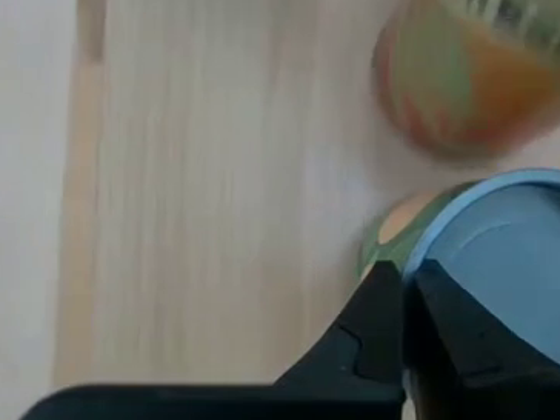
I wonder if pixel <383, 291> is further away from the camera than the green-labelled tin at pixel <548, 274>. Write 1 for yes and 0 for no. 0
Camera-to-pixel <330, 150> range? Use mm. About 169 millimetres
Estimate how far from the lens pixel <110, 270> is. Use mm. About 162 millimetres
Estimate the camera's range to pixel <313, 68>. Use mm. About 174 millimetres
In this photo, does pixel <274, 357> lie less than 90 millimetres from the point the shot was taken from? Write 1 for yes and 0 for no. 0
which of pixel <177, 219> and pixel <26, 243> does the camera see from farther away Pixel <26, 243>
